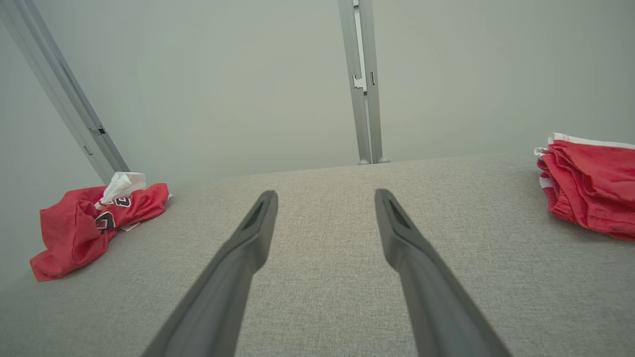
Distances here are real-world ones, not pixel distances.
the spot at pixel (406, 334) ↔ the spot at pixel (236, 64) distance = 76.6 cm
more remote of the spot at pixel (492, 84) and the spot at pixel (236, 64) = the spot at pixel (236, 64)
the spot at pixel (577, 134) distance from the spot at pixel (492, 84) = 27.6 cm
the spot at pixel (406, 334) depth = 20.2 cm
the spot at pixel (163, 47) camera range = 73.6 cm
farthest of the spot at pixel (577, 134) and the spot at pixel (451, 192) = the spot at pixel (577, 134)
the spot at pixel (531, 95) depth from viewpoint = 60.7 cm
